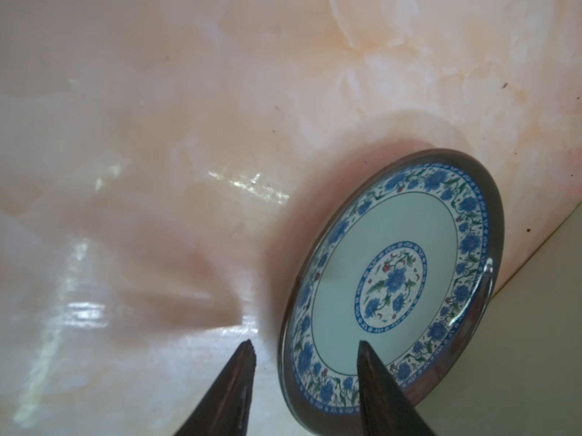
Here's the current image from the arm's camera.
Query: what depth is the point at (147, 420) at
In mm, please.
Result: About 104 mm.
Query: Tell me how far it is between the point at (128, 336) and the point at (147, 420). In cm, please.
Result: About 4 cm.
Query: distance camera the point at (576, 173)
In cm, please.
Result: About 20 cm.
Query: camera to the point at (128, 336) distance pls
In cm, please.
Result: About 9 cm.
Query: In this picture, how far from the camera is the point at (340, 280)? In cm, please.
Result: About 12 cm.
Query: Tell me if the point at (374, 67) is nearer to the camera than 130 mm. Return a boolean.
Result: True
